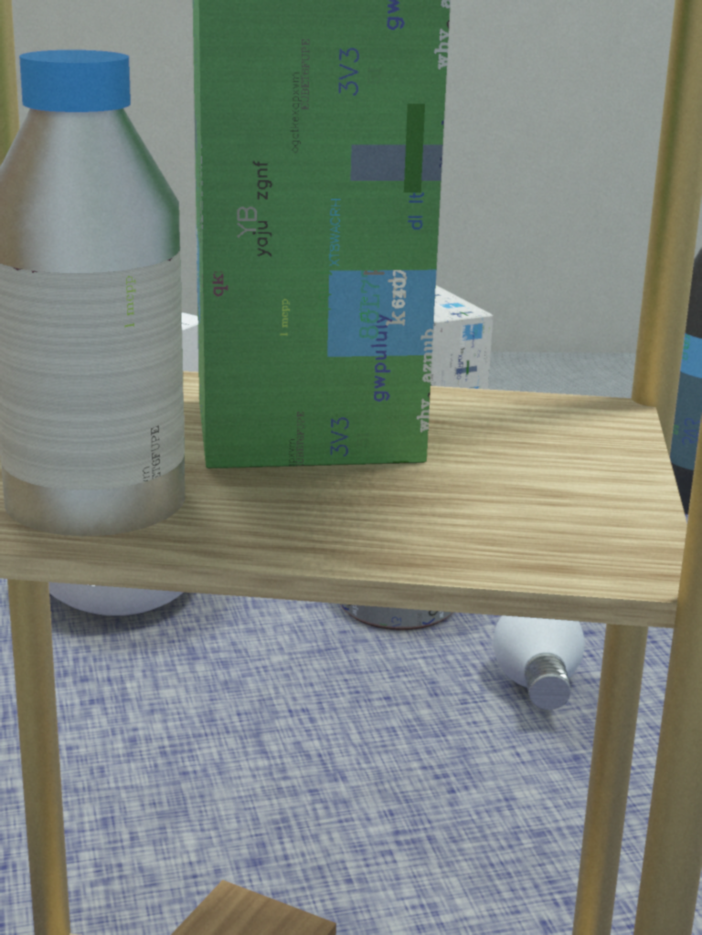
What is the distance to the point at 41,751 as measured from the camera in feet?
2.057

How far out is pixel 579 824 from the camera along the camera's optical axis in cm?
77.8

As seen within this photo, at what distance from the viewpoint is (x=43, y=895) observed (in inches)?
25.88

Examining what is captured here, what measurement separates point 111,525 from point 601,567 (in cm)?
14.4

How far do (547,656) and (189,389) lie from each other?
0.400 m

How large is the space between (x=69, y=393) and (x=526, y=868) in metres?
0.446

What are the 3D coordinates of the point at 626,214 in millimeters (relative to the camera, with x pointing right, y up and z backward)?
(817, 752, -4187)

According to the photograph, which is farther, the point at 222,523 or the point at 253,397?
the point at 253,397

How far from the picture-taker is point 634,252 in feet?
13.891

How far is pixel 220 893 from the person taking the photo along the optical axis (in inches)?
24.37

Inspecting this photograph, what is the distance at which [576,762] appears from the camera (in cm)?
83.1

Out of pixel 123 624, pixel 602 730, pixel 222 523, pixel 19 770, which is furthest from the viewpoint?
pixel 123 624

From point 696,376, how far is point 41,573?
0.807 metres

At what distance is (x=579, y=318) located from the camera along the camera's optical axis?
4306 millimetres

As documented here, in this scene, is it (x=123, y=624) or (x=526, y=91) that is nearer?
(x=123, y=624)

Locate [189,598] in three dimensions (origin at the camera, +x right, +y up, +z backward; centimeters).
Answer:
(-11.5, -9.3, -100.6)

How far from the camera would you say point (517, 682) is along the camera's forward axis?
0.896 m
